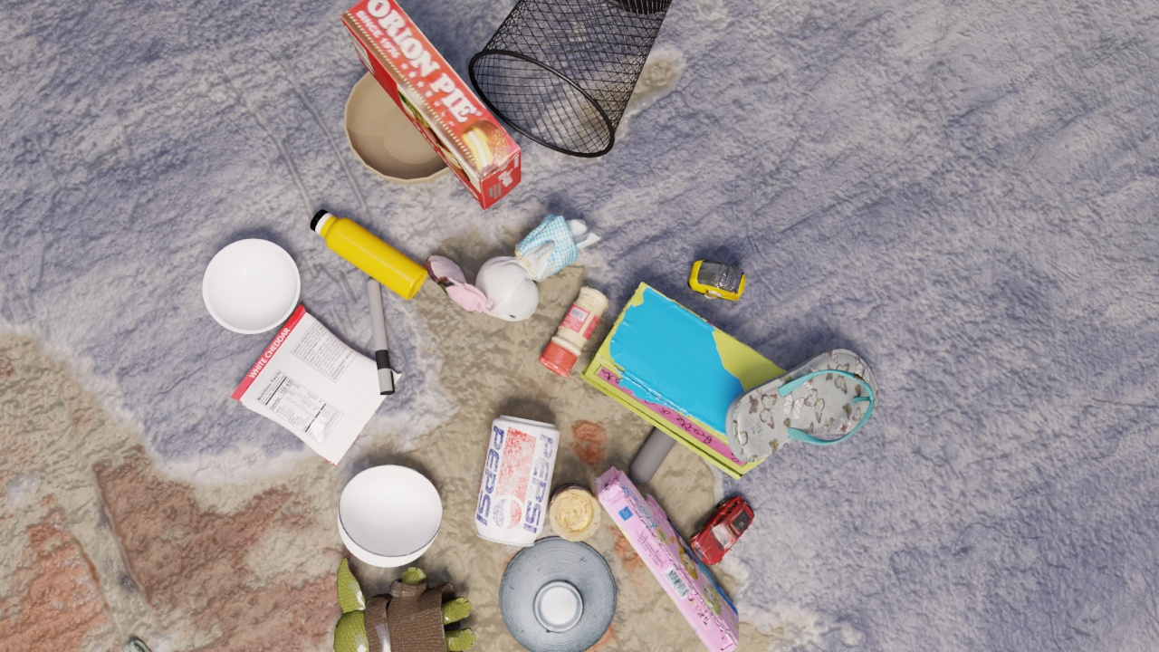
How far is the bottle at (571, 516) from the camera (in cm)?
92.5
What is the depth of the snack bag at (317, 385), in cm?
96.1
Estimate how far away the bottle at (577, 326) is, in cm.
98.1
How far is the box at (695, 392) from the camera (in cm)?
94.8
